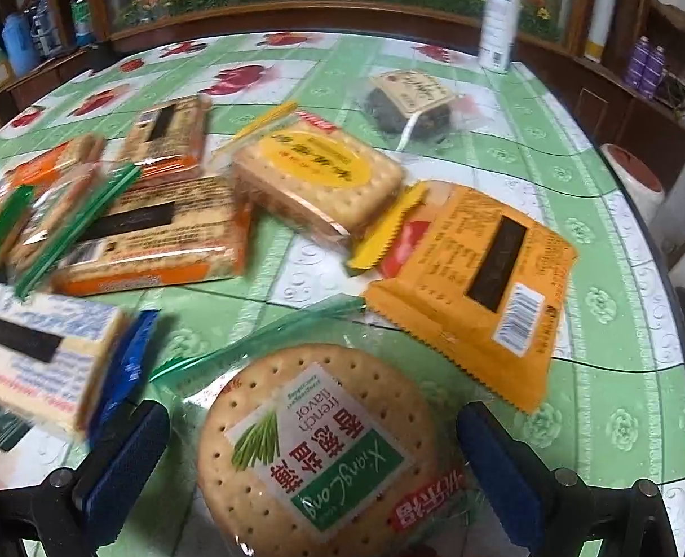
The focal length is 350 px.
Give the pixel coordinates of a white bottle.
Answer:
[499, 16]

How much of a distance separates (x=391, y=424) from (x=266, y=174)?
0.114m

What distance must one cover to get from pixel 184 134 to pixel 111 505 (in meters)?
0.208

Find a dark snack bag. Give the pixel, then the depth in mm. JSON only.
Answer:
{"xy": [409, 106], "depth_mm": 211}

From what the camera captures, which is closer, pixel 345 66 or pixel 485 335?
pixel 485 335

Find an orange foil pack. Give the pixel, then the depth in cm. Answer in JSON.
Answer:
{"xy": [477, 276], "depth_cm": 13.1}

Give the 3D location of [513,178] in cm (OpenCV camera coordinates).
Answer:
(11.8, -7.0, 21.1)

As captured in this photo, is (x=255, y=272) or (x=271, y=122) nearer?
(x=255, y=272)

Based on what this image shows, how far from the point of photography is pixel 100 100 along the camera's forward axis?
32.1 cm

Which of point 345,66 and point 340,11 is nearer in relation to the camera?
point 345,66

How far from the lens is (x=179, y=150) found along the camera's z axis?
7.17 inches

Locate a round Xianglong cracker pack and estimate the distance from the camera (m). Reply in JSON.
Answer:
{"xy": [319, 462], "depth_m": 0.087}

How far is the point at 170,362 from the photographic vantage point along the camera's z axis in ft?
0.396

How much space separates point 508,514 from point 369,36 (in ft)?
1.841

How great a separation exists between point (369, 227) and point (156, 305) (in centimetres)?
10.2

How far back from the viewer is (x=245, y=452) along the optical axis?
0.088m

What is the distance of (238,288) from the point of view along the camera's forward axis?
0.146 metres

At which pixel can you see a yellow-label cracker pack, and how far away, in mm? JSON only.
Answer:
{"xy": [319, 174], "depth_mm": 154}

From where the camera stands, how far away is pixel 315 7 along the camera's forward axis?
872 millimetres

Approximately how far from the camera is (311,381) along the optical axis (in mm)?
102

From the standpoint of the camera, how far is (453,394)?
0.119m

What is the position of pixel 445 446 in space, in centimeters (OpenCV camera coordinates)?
(3.6, 5.6, 10.5)
